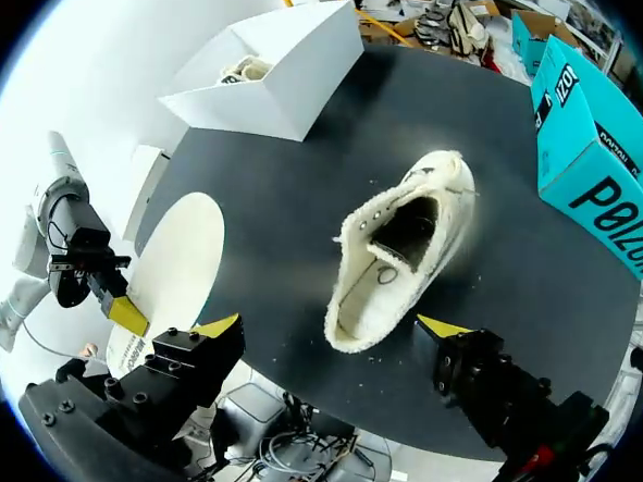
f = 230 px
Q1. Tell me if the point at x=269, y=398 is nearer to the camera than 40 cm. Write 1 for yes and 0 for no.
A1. 0

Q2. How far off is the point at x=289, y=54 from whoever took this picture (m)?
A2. 0.234 m.

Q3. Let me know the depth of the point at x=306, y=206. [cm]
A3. 32.5 cm.

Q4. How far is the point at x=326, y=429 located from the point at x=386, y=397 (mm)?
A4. 840 mm.

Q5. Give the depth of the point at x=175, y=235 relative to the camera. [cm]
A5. 16.7 cm.

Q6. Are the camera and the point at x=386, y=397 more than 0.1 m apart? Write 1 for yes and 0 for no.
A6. 1

